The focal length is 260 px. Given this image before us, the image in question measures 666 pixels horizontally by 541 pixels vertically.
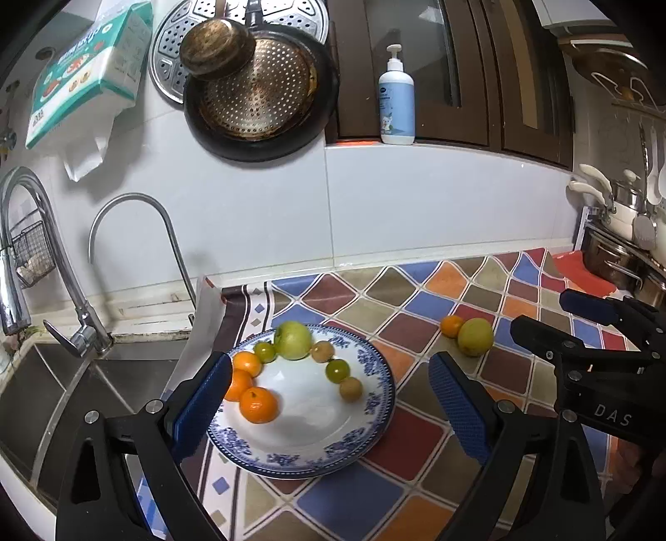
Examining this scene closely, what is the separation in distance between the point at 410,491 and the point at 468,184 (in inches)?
18.63

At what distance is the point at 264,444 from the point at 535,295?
51.3 centimetres

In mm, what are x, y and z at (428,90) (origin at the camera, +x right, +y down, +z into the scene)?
(195, -381, 372)

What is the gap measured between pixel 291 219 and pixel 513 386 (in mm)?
399

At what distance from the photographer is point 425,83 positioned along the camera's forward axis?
0.364 meters

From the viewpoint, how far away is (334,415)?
0.787ft

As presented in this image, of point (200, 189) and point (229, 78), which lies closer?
point (229, 78)

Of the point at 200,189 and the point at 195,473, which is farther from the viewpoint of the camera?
the point at 200,189

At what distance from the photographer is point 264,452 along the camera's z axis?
0.646ft

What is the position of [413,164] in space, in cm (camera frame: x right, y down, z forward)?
(13.7, -19.5, 37.3)

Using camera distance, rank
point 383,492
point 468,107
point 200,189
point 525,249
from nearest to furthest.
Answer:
point 383,492 → point 200,189 → point 468,107 → point 525,249

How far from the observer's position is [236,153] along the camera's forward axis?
0.317 meters

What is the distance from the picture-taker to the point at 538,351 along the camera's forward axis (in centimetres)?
10.2

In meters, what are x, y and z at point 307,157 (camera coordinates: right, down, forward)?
(-0.033, -0.189, 0.352)

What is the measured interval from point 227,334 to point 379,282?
263 mm

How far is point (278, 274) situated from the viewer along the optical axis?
43.3 centimetres

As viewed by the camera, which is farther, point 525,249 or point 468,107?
point 525,249

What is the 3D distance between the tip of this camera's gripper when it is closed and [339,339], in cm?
20.5

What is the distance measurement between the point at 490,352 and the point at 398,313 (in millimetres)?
154

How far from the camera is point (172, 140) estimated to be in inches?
11.80

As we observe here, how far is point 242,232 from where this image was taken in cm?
39.7

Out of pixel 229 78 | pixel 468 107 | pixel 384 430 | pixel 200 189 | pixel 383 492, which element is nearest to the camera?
pixel 383 492

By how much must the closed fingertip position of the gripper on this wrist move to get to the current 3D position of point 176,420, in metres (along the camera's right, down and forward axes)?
(-0.049, 0.010, -0.068)

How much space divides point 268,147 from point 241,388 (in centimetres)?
31.1

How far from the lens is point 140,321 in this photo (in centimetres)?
41.4

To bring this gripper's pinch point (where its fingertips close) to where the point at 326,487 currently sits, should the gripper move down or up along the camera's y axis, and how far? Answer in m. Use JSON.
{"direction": "down", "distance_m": 0.145}

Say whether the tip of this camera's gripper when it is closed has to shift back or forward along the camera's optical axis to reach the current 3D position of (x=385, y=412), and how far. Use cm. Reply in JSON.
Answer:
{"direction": "forward", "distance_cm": 9.5}
